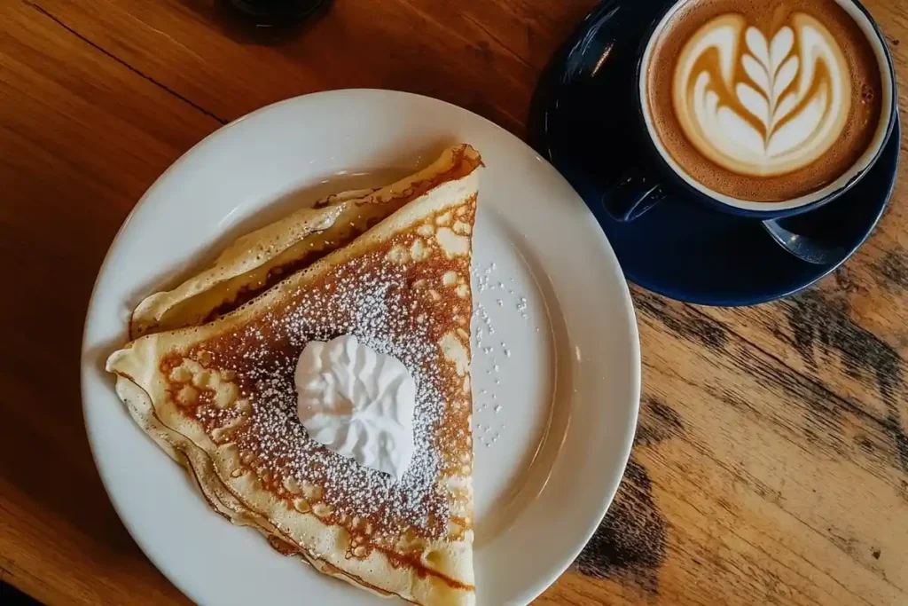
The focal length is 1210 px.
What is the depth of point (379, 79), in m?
0.551
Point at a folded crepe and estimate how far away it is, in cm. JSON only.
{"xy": [288, 248], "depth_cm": 52.3}
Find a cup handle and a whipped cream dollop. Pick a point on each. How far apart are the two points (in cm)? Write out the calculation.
Cup handle: pixel (632, 196), depth ≈ 50.1 cm
Whipped cream dollop: pixel (357, 404), depth ≈ 48.9 cm
Offset across the image ≈ 14.1 cm
Depth offset = 50.1 − 48.9 = 1.2 cm
Distance = √(offset across the image² + depth offset²) = √(14.1² + 1.2²) = 14.2 cm
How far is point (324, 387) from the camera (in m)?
0.492
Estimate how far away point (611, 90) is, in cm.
53.2
